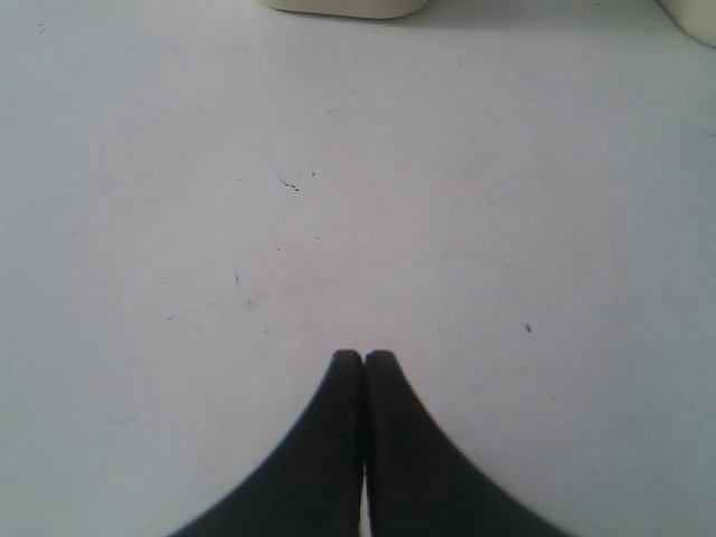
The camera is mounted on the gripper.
Q1. How far is the surface at 487,44 from where the picture was taken? Round it.
A1. 43 centimetres from the camera.

Q2. the surface at 620,412 vs the surface at 151,169, which is further away
A2. The surface at 151,169 is the farther one.

Q3. How far does the camera sit from the surface at 389,448? Round it.
A3. It's roughly 8 centimetres from the lens.

Q4. Assess if the surface at 648,83 is at a larger distance from the camera than the surface at 75,225.
A4. yes

Q5. How far is the surface at 151,169 to the surface at 636,120? Round it.
A5. My estimate is 31 centimetres.

Q6. how far away is the surface at 620,412 from the surface at 487,44
Round it.
A6. Estimated: 30 centimetres.

Q7. What's the depth to the surface at 636,120? Round it.
A7. Approximately 37 centimetres.

